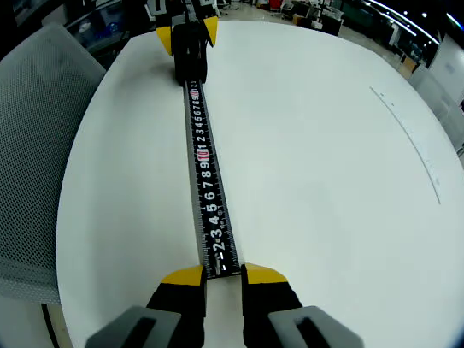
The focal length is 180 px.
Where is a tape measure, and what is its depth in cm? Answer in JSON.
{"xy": [214, 227], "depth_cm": 13.3}
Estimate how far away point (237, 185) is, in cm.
16.1
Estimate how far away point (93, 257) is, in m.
0.124
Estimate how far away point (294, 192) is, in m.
0.159
